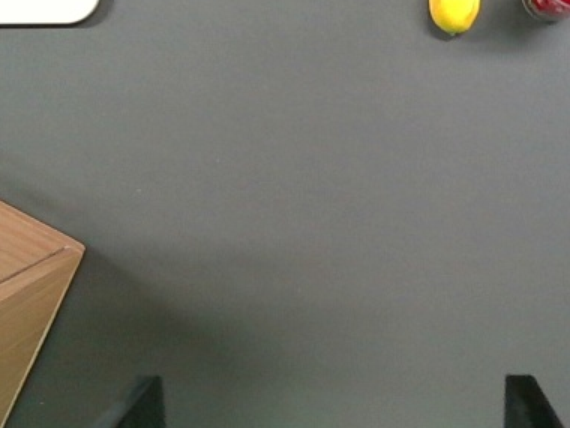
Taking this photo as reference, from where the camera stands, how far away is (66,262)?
0.587m

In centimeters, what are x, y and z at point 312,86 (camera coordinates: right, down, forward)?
(2.7, -12.0, 54.1)

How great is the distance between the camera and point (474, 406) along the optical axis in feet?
1.977

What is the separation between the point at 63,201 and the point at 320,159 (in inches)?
10.33

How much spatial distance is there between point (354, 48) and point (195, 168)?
193 mm

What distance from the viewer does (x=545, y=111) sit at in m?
0.513

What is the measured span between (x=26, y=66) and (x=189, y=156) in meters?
0.176

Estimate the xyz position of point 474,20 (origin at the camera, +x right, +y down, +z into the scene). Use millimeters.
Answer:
(172, -177, 502)

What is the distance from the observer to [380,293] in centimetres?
58.5

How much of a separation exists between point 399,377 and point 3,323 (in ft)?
1.225

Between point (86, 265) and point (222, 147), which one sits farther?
point (86, 265)

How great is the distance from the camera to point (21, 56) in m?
0.578

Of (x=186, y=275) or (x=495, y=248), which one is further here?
(x=186, y=275)

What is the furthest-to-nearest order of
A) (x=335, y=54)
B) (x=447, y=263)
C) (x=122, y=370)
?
(x=122, y=370) → (x=447, y=263) → (x=335, y=54)

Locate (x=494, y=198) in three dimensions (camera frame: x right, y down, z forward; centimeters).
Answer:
(20.3, -1.4, 54.2)

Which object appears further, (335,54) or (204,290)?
(204,290)

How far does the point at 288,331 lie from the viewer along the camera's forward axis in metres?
0.612

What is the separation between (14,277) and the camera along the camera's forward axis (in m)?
0.526

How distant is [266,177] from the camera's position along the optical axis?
57.2 cm

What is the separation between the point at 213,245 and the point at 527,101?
0.337 meters

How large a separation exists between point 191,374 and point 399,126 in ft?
1.125

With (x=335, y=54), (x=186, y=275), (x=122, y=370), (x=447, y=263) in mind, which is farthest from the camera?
(x=122, y=370)

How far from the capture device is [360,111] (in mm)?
541
